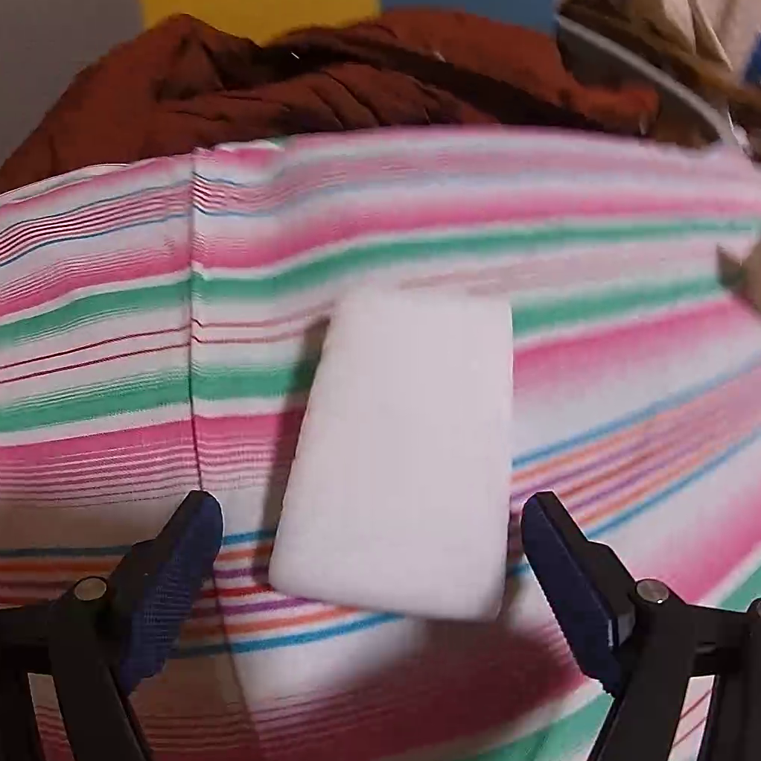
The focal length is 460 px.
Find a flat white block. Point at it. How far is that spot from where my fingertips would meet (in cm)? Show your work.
Where the fingertips would meet: at (371, 489), depth ≈ 13.1 cm
Flat white block: at (401, 445), depth ≈ 11.7 cm
Forward = object depth − fingertip depth = 11.7 − 13.1 = -1.4 cm
Right of the fingertips ≈ 0.8 cm
Down from the fingertips ≈ -1.5 cm
Distance = √(forward² + right² + down²) = √((-1.4)² + 0.8² + (-1.5)²) = 2.2 cm
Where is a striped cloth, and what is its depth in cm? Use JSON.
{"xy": [10, 371], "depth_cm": 13.9}
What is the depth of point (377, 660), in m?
0.102
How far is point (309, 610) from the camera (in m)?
0.108
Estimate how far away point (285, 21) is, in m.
0.563
